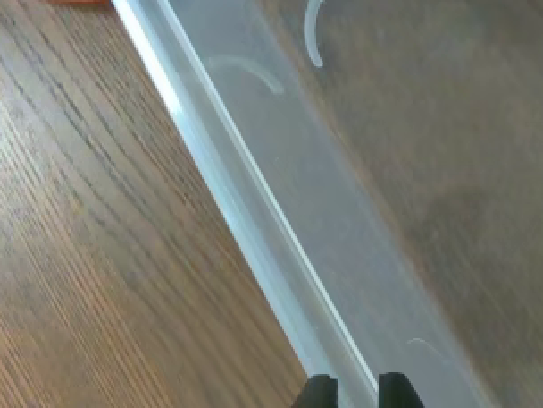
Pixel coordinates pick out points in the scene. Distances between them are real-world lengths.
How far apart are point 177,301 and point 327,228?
6.3 centimetres

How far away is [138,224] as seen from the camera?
0.228 meters

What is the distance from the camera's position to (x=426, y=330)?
7.53 inches

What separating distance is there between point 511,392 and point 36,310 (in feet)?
0.591

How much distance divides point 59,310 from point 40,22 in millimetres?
115

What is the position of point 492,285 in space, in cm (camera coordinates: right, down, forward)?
(7.3, 2.7, 18.5)

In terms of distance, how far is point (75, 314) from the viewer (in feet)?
0.771

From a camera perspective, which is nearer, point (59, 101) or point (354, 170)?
point (354, 170)

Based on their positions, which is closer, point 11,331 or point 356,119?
point 356,119

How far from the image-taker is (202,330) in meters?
0.218

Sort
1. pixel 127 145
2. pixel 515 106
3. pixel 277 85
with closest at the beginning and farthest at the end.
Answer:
1. pixel 515 106
2. pixel 277 85
3. pixel 127 145

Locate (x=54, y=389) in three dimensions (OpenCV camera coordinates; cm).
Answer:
(-8.2, 7.1, 23.7)

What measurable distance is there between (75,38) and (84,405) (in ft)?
0.467

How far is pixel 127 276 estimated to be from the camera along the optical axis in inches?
9.00

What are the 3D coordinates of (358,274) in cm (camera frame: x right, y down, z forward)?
(3.0, 2.4, 19.9)

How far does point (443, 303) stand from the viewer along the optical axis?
19.0 centimetres

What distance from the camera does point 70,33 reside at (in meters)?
0.241

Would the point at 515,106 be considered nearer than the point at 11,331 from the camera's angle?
Yes

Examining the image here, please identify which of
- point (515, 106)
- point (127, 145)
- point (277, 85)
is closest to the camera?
point (515, 106)

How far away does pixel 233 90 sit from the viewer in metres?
0.214

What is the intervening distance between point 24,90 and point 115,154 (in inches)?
1.96

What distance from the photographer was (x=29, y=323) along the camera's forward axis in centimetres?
24.2

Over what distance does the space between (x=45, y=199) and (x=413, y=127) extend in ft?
0.481
